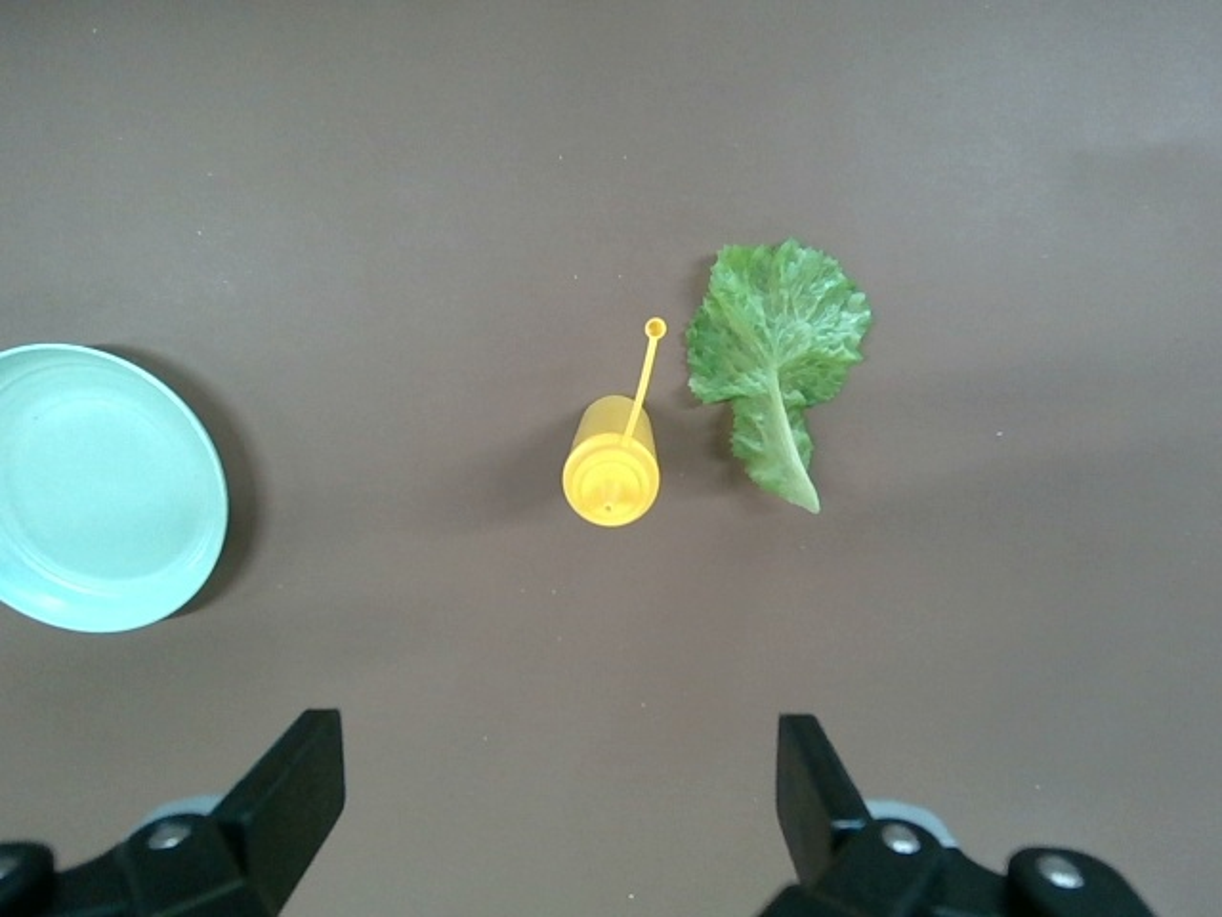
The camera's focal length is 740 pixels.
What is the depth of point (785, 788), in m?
0.140
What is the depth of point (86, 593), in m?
0.518
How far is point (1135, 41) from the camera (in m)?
0.441
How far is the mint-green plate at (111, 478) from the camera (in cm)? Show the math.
Physical size ~ 19.2 cm
Opposite edges: (113, 356), (113, 631)
Apparent size = 631 - 356 = 275 px
Depth = focal length * physical size / apparent size = 740 * 19.2 / 275 = 51.7 cm
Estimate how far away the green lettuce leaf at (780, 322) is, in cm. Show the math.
Physical size ~ 13.8 cm
Opposite edges: (741, 459), (802, 248)
Apparent size = sqrt((802 - 741)**2 + (459 - 248)**2) = 220 px
Depth = focal length * physical size / apparent size = 740 * 13.8 / 220 = 46.4 cm
